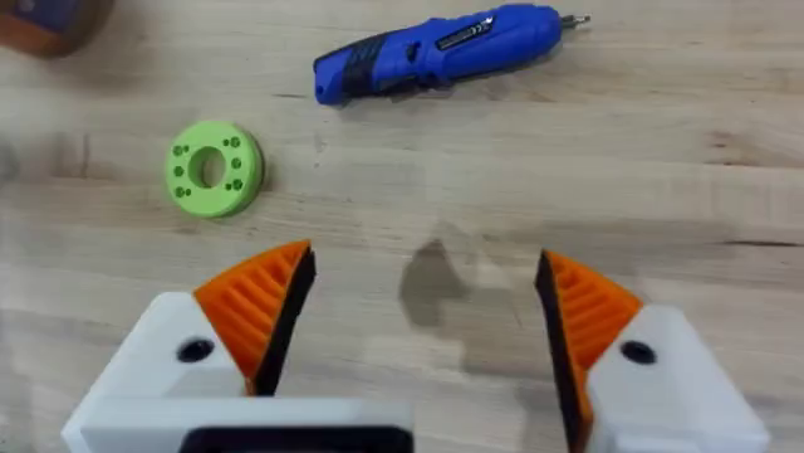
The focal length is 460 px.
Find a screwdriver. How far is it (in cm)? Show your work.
Position in the image: (432, 50)
Endpoints: (315, 78), (588, 19)
Size in pixels = √((588 - 315)² + (78 - 19)²) = 279 px
Actual size ≈ 23.4 cm
Depth = focal length · actual size / size in pixels = 460 · 23.4 / 279 = 38.6 cm
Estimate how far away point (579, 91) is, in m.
0.381
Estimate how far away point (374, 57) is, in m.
0.374
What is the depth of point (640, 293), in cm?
36.1
